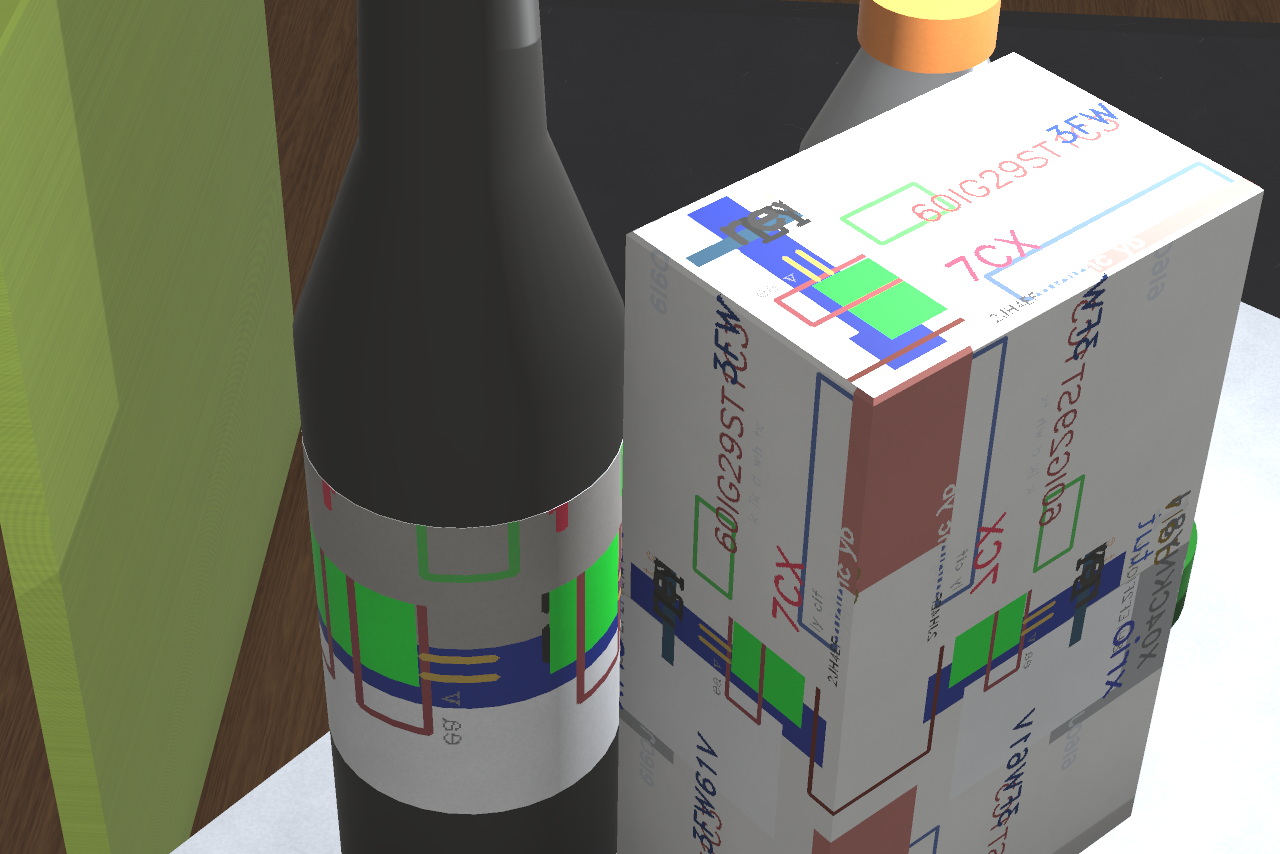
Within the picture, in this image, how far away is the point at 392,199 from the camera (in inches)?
15.95

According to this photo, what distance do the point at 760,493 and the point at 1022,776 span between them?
0.106 meters

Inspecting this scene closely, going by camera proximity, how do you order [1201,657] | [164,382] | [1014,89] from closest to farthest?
1. [1014,89]
2. [1201,657]
3. [164,382]

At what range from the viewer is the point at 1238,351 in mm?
663

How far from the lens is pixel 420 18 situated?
384 millimetres

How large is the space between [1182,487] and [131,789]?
179.9 cm

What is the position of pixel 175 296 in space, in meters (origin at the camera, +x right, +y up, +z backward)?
(-0.422, 0.119, -2.220)

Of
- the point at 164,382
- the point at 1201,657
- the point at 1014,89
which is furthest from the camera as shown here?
the point at 164,382

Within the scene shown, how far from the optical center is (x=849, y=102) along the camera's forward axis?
20.93 inches

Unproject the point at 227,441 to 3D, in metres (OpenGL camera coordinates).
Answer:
(-0.419, -0.015, -2.480)

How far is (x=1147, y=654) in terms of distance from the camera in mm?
495

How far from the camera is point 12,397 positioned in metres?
1.773

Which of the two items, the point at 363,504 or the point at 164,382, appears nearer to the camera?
the point at 363,504

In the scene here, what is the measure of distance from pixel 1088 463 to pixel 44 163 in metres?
1.458

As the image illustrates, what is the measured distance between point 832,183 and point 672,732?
0.380 ft

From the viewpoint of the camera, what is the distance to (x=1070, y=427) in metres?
0.426

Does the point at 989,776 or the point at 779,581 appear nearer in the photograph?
the point at 779,581

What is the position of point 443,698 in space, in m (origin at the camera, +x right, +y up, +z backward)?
(-0.037, -0.051, -0.458)

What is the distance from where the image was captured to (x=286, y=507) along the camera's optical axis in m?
2.785

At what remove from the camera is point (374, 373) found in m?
0.416

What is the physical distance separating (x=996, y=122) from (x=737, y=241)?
6.2 cm

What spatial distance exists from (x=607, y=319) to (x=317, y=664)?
2205 mm
